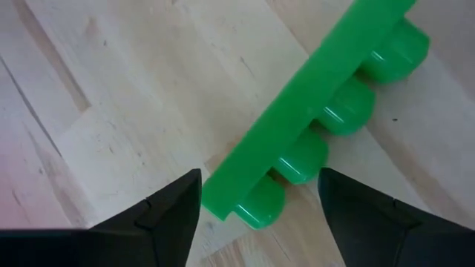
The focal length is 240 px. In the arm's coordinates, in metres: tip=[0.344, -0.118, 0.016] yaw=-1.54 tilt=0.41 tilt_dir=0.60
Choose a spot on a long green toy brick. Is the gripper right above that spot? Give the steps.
Long green toy brick: pixel (373, 47)
Where the gripper would land: (261, 177)
Offset right in the picture ≈ 0.047 m
Offset up in the picture ≈ 0.056 m
Picture right, in the arm's axes = (cos(yaw), sin(yaw)) = (cos(-1.54), sin(-1.54)) = (0.031, -1.000)
Picture up, in the arm's axes = (-sin(yaw), cos(yaw)) = (1.000, 0.031)
Move = offset right × picture right + offset up × picture up = 0.047 × (0.031, -1.000) + 0.056 × (1.000, 0.031) = (0.057, -0.045) m
New position = tip + move = (0.344, -0.118) + (0.057, -0.045) = (0.401, -0.163) m
Length of the move = √(0.057² + (-0.045)²) = 0.073 m
Lined up (within 0.02 m)? 0.073 ≥ 0.02, so no
